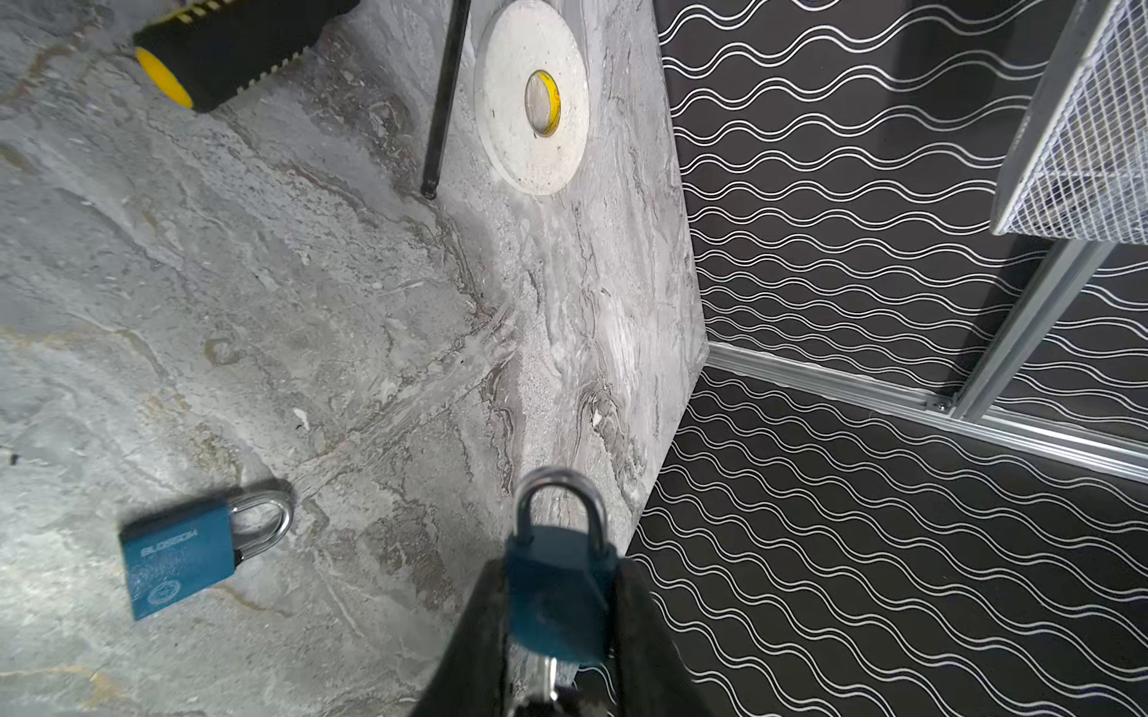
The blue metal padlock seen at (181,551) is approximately 3.7cm in width.
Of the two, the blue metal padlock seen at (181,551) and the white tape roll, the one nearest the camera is the blue metal padlock.
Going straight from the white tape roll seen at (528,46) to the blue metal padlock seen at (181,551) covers 32.7cm.
